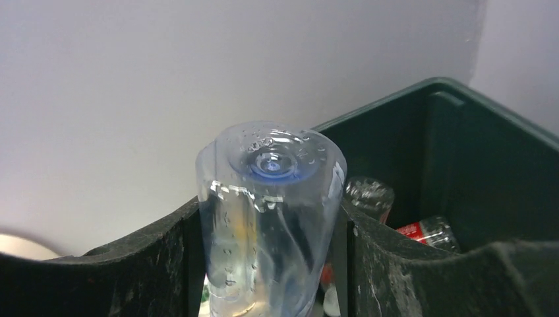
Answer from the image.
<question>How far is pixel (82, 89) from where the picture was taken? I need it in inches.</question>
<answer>15.4 inches</answer>
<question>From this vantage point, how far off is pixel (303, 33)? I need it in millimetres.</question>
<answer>360 millimetres</answer>
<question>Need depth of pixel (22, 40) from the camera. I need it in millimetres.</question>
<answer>342 millimetres</answer>
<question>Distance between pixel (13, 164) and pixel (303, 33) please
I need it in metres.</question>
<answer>0.526 metres</answer>
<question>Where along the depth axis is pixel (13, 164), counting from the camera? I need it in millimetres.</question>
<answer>481 millimetres</answer>
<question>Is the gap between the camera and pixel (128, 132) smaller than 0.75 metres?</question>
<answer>yes</answer>
